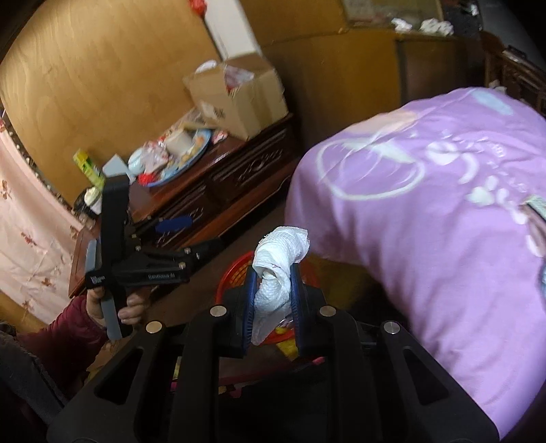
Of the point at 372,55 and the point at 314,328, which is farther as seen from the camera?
the point at 372,55

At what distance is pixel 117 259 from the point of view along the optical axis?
162 mm

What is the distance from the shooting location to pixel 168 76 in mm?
696

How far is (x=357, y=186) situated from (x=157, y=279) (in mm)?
248

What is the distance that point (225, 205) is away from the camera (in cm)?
73.3

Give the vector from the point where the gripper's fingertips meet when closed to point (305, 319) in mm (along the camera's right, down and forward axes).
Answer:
(11, 4, -54)

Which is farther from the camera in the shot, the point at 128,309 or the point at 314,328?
the point at 128,309

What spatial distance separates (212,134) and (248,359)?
32.32 inches

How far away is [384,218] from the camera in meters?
0.204

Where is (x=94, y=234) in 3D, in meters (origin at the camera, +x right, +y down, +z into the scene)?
(-0.756, 0.073, 0.640)

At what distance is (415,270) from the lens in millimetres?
161

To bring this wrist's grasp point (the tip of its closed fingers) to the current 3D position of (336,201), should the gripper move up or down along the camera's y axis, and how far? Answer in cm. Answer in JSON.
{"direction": "up", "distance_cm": 5.6}

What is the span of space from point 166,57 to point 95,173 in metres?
0.599

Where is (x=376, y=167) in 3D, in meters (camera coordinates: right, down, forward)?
(0.136, -0.067, 0.248)

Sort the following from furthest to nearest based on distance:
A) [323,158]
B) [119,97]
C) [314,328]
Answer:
[119,97] > [323,158] > [314,328]

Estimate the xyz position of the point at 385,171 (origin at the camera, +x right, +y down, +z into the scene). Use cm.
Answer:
(14.3, -6.0, 23.8)

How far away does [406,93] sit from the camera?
0.347m

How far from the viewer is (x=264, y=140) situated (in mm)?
686

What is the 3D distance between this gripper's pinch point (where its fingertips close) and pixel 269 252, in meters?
0.017

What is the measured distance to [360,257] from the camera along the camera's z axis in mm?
218

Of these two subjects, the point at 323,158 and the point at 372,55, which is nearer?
the point at 323,158

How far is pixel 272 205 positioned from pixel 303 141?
35.0 centimetres

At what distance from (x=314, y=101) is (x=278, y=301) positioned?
2.226 ft

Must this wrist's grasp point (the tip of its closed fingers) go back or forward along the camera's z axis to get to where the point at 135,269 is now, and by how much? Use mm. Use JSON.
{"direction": "forward", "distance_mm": 36}

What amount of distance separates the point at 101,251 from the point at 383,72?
589mm

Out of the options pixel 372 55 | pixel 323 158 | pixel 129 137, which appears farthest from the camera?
pixel 129 137

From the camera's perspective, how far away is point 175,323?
2.492ft
